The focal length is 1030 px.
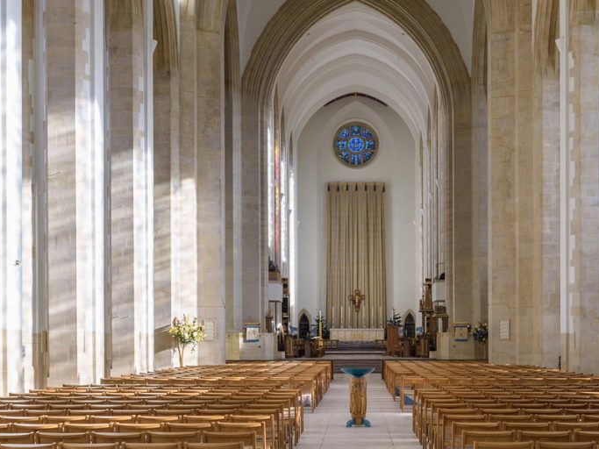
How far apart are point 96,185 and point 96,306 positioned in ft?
6.91

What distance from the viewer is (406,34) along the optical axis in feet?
126

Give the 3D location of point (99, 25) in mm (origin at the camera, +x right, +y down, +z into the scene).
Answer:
(-3498, -3481, 18232)

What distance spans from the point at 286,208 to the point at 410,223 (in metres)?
10.4

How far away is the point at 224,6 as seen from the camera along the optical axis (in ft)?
90.1

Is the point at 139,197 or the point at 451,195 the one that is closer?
the point at 139,197

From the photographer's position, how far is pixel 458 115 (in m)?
34.6

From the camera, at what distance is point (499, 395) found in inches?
445

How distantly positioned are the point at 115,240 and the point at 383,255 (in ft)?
118

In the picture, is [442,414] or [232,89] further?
[232,89]

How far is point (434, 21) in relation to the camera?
34501 millimetres

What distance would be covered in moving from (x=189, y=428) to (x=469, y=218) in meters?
27.9

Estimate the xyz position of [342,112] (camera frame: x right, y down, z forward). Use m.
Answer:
(2.29, -5.95, 54.70)

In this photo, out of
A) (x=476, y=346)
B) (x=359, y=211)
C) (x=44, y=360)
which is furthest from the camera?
(x=359, y=211)

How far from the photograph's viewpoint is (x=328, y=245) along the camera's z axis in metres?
55.8

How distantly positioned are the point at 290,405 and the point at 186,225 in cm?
1481

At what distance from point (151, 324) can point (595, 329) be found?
9.12 m

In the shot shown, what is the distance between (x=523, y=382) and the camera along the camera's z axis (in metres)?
14.8

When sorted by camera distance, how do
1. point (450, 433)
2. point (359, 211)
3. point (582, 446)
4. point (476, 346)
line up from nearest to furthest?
1. point (582, 446)
2. point (450, 433)
3. point (476, 346)
4. point (359, 211)

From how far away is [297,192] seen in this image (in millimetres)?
55607

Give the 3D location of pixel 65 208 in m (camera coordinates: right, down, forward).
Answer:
(-3.82, -0.27, 17.04)

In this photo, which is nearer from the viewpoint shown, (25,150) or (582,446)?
(582,446)

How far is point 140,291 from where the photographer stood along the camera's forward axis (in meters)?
21.0
